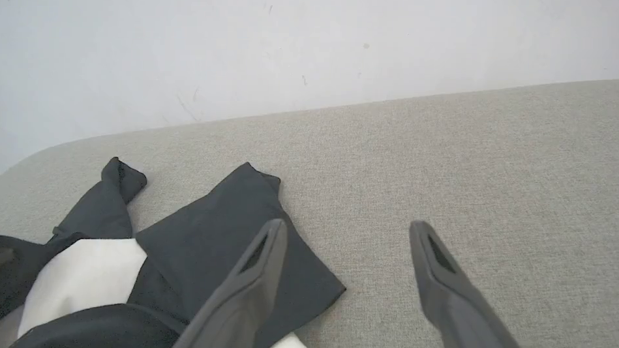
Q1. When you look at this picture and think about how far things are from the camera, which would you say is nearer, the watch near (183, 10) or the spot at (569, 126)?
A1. I can't see the watch here.

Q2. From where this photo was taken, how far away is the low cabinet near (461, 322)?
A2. I can't tell, because I don't see any low cabinet.

